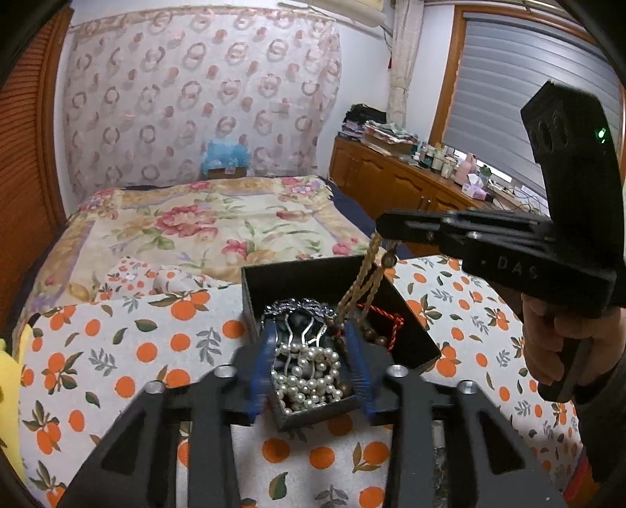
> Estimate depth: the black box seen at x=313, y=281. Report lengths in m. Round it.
0.23 metres
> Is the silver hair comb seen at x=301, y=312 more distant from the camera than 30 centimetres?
no
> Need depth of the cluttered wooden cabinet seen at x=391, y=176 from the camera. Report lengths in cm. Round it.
156 centimetres
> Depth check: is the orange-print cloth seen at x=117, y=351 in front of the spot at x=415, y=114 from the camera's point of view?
yes
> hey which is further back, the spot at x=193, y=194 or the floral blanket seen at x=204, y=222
the spot at x=193, y=194
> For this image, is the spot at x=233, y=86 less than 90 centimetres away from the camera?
no
